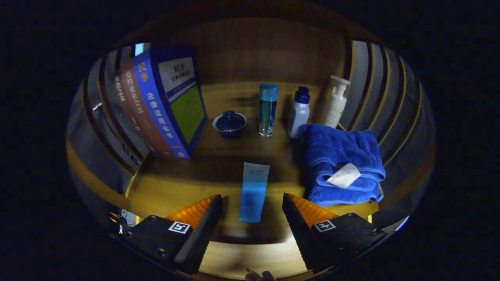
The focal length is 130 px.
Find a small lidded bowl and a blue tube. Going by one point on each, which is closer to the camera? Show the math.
Small lidded bowl: pixel (230, 124), depth ~ 26.4 cm
Blue tube: pixel (253, 192), depth ~ 19.7 cm
Comparison: 19.7 < 26.4
Answer: blue tube
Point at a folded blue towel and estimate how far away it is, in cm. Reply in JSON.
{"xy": [340, 163], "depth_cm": 15.1}
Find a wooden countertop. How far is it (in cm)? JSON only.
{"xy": [172, 187], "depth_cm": 20.2}
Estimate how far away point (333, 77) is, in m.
0.195
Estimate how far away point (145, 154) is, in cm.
23.1
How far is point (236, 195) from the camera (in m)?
0.199
